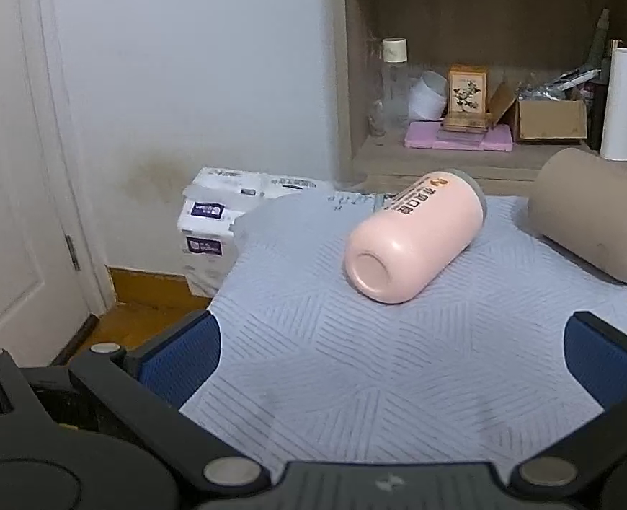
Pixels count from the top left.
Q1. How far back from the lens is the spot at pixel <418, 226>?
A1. Depth: 34.2 centimeters.

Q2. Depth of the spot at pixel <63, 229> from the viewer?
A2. Looks like 136.8 centimeters.

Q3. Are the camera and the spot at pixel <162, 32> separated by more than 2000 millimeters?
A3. No.

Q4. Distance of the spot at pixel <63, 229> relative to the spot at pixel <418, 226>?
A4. Roughly 127.6 centimeters.

